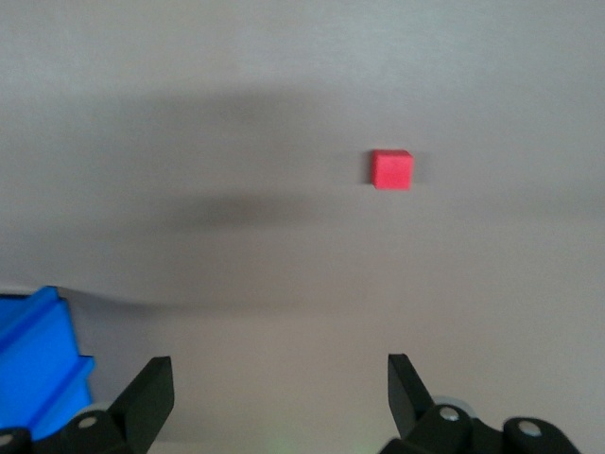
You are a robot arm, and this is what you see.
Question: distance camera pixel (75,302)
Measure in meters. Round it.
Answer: I'd say 0.48 m.

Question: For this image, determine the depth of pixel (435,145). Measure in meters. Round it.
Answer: That's 0.39 m.

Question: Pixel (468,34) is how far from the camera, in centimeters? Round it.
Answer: About 35 cm from the camera.

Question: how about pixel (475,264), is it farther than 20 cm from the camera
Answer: Yep.

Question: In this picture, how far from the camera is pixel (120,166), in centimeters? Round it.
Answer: It's 41 cm away.

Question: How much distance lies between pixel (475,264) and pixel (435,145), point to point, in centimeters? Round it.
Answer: They're about 16 cm apart.

